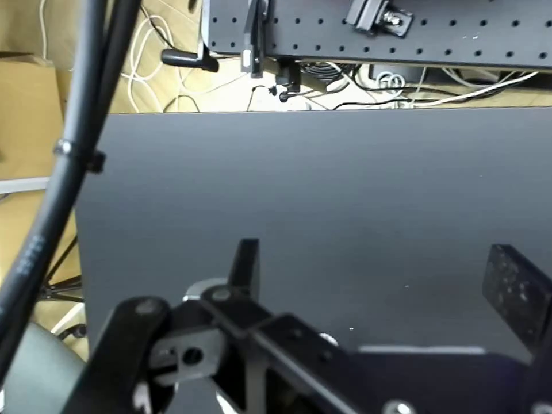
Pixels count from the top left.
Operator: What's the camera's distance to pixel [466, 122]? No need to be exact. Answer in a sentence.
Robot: Pixel [466, 122] is at a depth of 46 cm.
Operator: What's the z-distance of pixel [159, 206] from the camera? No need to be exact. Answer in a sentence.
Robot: Pixel [159, 206] sits 68 cm from the camera.
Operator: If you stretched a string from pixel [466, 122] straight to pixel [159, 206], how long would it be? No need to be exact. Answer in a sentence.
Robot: As the crow flies, pixel [466, 122] to pixel [159, 206] is 46 cm.
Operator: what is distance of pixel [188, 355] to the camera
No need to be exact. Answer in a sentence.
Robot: Along the camera's viewing axis, pixel [188, 355] is 11 cm out.
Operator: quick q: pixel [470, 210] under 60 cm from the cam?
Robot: Yes.
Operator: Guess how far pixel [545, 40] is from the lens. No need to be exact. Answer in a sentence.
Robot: Pixel [545, 40] sits 41 cm from the camera.
